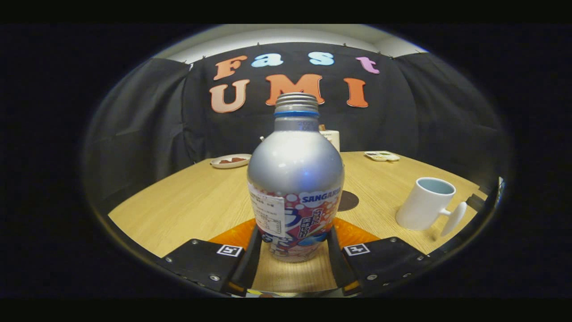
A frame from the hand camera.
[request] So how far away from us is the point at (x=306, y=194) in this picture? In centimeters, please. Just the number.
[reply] 7.7
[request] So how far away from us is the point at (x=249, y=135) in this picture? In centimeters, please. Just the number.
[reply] 82.0
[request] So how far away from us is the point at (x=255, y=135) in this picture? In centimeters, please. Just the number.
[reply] 81.5
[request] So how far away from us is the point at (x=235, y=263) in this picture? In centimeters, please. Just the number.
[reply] 6.0
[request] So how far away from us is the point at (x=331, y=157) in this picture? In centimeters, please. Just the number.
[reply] 8.3
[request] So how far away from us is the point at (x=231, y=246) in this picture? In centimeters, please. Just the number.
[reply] 7.6
